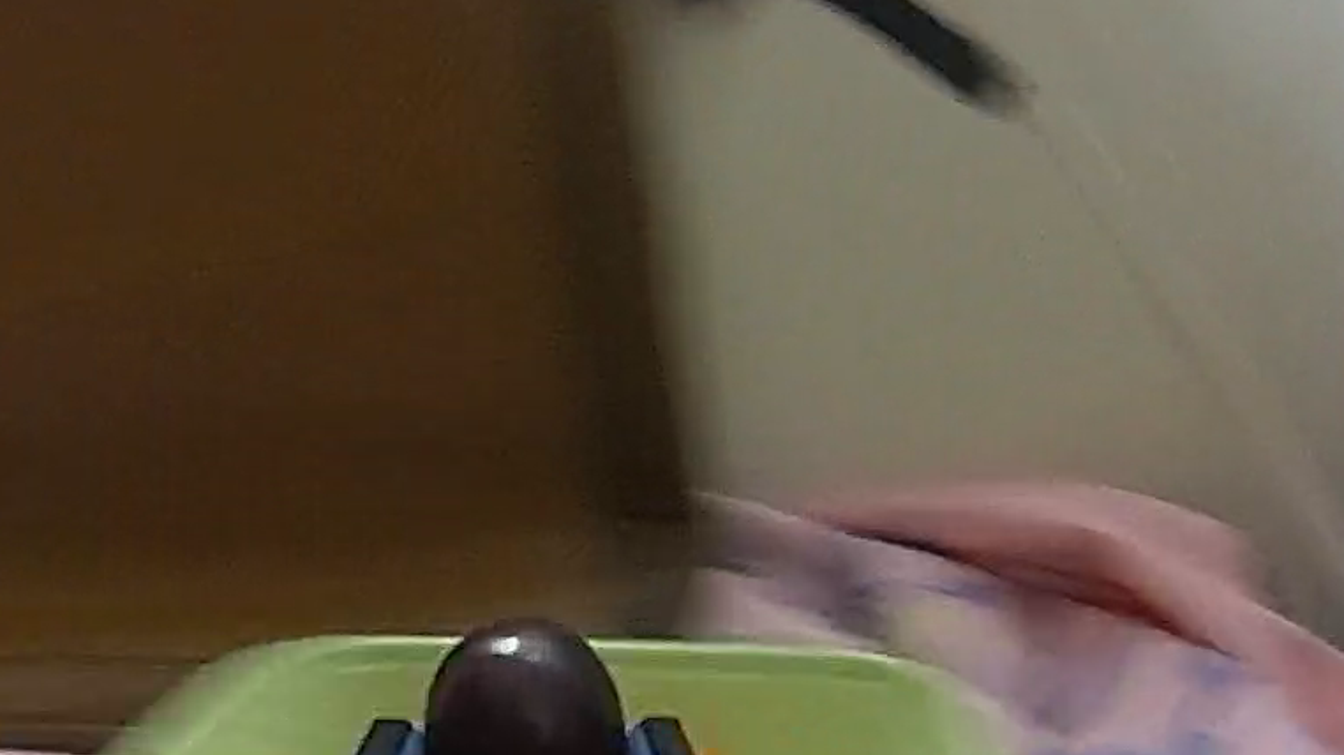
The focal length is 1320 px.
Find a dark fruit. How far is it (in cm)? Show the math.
Position in the image: (524, 722)
Edge pixels: (426, 744), (623, 735)
Size in the image = sqrt((623 - 426)^2 + (744 - 735)^2) = 197 px
Physical size: about 2.1 cm
Depth = focal length * physical size / size in the image = 1320 * 2.1 / 197 = 14.1 cm
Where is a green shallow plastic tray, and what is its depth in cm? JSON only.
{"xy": [866, 729], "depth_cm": 29.3}
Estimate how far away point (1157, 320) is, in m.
0.42
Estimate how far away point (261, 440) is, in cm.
43.4
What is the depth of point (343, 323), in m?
0.42
